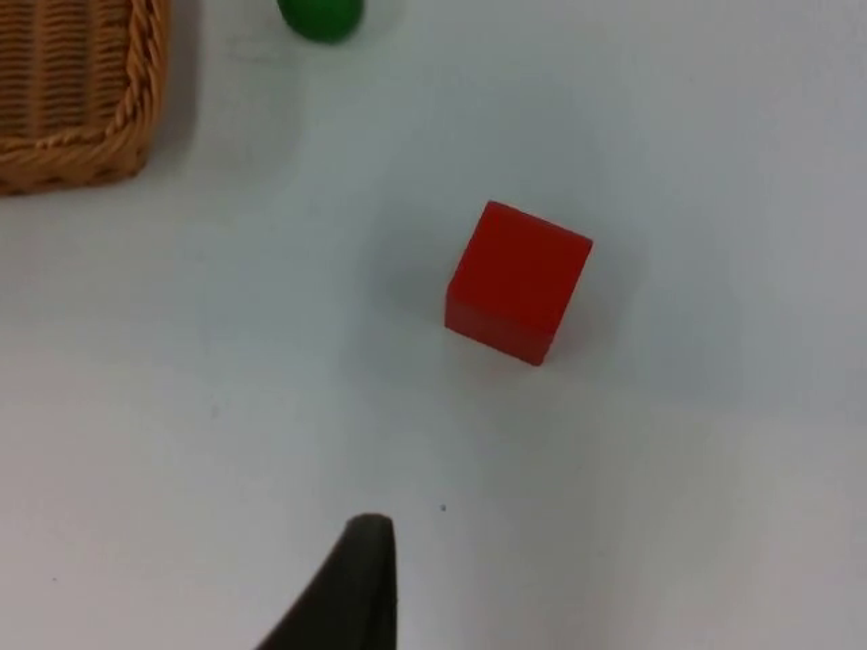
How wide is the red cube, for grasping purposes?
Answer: Around 0.048 m across.
